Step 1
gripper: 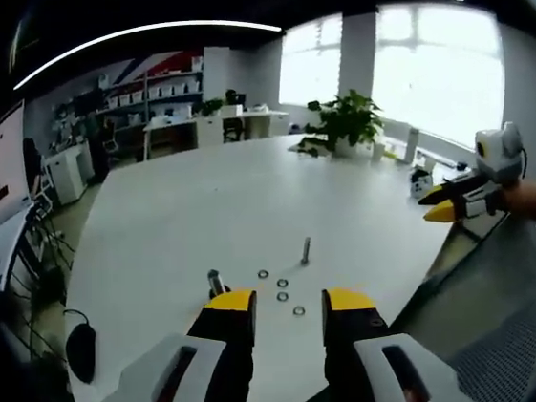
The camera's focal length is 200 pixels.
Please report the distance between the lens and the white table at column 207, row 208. roughly 54.8 centimetres
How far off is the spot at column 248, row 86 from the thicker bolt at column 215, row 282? roughly 570.1 centimetres
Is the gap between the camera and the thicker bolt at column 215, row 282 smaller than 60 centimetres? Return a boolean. true
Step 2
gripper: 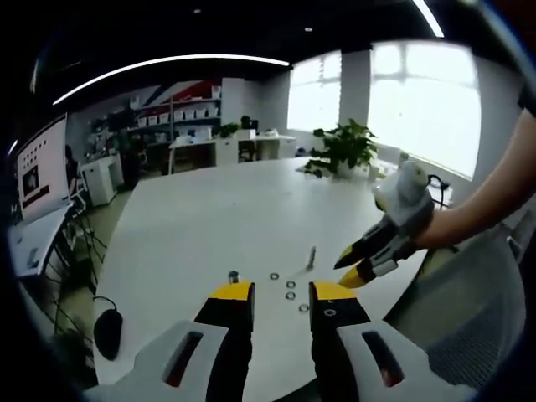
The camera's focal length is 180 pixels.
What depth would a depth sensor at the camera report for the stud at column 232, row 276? roughly 26.7 centimetres
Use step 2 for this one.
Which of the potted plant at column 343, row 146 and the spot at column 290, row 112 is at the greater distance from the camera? the spot at column 290, row 112
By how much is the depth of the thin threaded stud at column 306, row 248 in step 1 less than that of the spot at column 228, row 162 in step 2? 258.9 centimetres
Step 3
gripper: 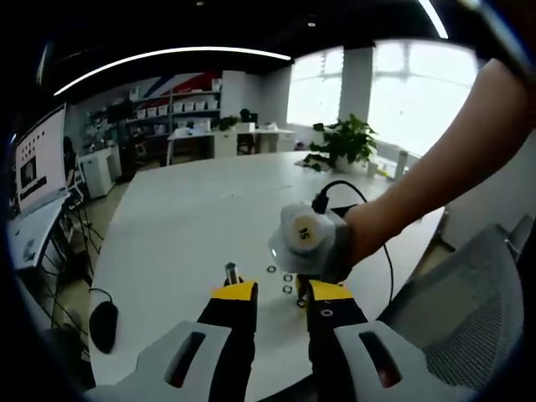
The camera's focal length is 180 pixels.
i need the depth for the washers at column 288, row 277 roughly 33.6 centimetres
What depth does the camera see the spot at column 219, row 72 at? roughly 403.6 centimetres
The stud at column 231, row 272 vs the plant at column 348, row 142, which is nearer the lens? the stud
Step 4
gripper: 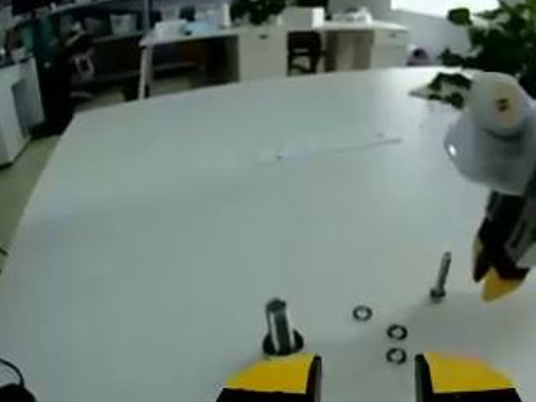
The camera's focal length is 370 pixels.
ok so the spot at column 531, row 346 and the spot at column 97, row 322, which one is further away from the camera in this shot the spot at column 97, row 322
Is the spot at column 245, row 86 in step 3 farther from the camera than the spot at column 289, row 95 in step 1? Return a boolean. true
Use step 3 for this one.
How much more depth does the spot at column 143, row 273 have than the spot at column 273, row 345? roughly 7.5 centimetres
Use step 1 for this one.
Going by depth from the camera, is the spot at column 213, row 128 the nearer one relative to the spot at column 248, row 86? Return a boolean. true
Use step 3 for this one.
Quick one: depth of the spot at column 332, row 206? roughly 62.6 centimetres
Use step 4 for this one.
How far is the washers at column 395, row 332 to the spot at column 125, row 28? roughly 520.7 centimetres
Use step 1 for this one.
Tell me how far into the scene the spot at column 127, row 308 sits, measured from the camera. roughly 25.5 centimetres
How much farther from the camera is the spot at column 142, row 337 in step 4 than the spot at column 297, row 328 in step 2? 10.3 centimetres
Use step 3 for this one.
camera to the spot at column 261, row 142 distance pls roughly 365.9 centimetres
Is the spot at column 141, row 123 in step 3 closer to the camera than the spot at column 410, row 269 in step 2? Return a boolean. false
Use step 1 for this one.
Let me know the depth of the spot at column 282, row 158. roughly 93.0 centimetres
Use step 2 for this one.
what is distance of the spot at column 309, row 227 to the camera roughly 52.7 centimetres
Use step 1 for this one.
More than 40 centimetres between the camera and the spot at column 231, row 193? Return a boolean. true
